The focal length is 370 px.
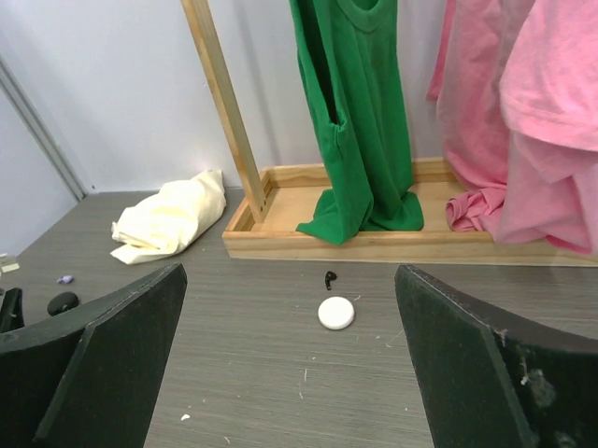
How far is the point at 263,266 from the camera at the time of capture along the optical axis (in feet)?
2.048

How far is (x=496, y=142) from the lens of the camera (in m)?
0.562

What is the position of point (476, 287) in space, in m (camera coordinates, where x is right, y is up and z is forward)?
(0.251, -0.082, 0.501)

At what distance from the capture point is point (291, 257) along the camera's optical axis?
0.617m

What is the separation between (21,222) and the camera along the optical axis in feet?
2.864

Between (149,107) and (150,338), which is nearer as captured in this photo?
(150,338)

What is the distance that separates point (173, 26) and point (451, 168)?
1.905 feet

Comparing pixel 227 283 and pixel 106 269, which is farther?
pixel 106 269

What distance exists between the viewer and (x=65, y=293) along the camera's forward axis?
640mm

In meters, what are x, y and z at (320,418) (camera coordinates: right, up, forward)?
(0.029, -0.212, 0.407)

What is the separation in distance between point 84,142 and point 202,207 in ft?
1.441

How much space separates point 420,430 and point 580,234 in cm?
26.9

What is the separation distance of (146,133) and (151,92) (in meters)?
0.106

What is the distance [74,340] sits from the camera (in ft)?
0.254

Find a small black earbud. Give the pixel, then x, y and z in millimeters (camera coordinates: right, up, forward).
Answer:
[328, 278], at (53, -78, 566)

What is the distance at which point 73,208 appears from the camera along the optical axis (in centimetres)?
95.0

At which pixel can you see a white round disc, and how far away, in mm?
[335,314], 497 mm

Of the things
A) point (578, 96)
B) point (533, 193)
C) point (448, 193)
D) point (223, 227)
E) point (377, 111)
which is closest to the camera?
point (578, 96)

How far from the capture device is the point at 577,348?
2.42 inches
